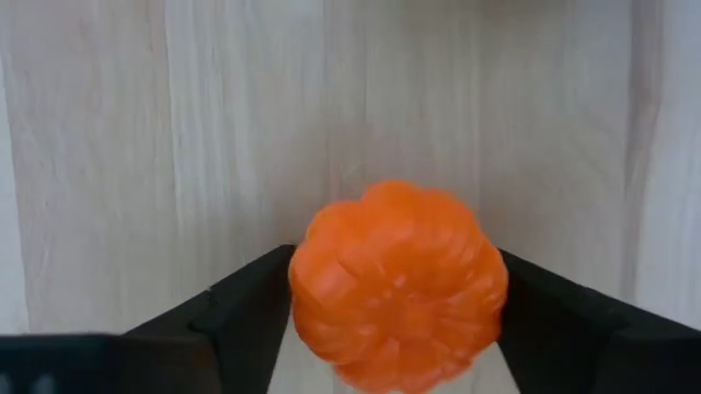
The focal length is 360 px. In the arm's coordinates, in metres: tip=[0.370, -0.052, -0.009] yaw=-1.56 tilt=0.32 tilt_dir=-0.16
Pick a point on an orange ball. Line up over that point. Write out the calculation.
Orange ball: at (397, 287)
Where the gripper would land: (386, 261)
Offset right in the image ≈ -0.003 m
Offset up in the image ≈ 0.002 m
Image right, in the arm's axes = (cos(yaw), sin(yaw)) = (cos(-1.56), sin(-1.56)) = (0.011, -1.000)
Image up, in the arm's axes = (-sin(yaw), cos(yaw)) = (1.000, 0.011)
Move = offset right × image right + offset up × image up = -0.003 × (0.011, -1.000) + 0.002 × (1.000, 0.011) = (0.002, 0.003) m
Goal = tip + move = (0.370, -0.052) + (0.002, 0.003) = (0.372, -0.049) m
Distance to move = √(0.002² + 0.003²) = 0.004 m
Lined up before moving (within 0.02 m)? 0.004 < 0.02, so yes
